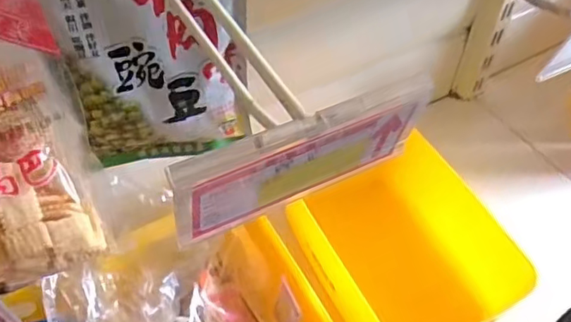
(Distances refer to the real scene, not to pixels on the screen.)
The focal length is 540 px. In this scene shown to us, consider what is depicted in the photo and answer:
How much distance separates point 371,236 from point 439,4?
1.299 ft

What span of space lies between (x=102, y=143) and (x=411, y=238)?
56.6 cm

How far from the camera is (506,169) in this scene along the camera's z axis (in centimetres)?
97.2

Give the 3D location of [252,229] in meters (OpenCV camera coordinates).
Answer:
(-0.039, 0.080, 0.632)

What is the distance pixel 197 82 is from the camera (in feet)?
1.444

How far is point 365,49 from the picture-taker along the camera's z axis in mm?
985

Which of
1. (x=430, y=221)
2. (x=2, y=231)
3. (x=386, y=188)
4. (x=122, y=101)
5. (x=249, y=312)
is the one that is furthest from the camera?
(x=386, y=188)

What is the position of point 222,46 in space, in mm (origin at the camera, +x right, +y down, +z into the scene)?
(-49, -90, 426)

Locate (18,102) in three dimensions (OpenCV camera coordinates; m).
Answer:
(-0.166, -0.037, 0.338)

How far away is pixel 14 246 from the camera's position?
15.03 inches

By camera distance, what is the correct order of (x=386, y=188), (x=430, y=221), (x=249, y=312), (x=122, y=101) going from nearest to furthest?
1. (x=122, y=101)
2. (x=249, y=312)
3. (x=430, y=221)
4. (x=386, y=188)

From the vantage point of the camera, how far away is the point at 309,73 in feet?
3.438

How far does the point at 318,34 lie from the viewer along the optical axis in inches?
39.38

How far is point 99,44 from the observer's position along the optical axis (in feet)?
1.317

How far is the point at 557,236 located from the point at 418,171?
0.349 meters

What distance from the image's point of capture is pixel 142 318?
1.812 feet

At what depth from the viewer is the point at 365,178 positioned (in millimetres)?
923

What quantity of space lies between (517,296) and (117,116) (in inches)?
19.72

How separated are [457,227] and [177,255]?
36.1 centimetres

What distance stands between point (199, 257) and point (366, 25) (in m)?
0.563

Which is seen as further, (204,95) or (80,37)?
(204,95)

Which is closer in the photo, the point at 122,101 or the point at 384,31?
the point at 122,101

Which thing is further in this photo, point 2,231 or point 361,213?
point 361,213
